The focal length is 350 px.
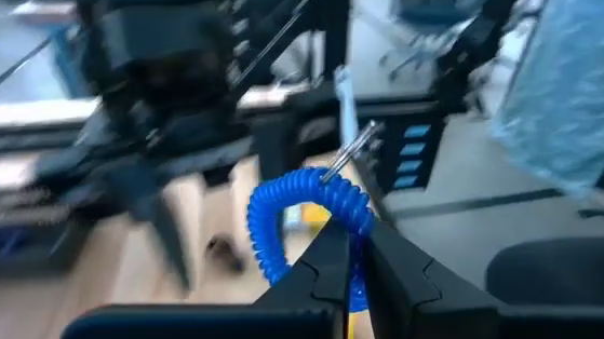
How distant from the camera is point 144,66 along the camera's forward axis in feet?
0.589

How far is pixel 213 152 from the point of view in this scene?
8.66 inches

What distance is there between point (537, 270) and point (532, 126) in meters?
1.511

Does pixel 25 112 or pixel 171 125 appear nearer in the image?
pixel 171 125

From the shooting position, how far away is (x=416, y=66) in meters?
2.980

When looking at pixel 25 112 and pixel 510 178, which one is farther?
pixel 510 178

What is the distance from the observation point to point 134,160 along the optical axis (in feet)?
0.648

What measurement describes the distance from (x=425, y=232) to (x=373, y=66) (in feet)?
5.820

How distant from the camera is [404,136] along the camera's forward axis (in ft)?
2.227

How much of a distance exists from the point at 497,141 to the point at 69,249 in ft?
7.705

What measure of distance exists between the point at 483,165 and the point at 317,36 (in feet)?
5.783

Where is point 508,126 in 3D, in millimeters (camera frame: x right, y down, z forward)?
(1270, -263, 2079)

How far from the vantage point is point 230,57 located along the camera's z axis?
0.199 m

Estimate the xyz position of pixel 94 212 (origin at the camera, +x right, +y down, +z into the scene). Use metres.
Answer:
(-0.136, 0.028, 0.235)

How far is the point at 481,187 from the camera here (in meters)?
1.813

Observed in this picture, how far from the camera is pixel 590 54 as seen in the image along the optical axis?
1.530 metres

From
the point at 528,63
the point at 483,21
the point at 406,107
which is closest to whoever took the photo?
the point at 483,21
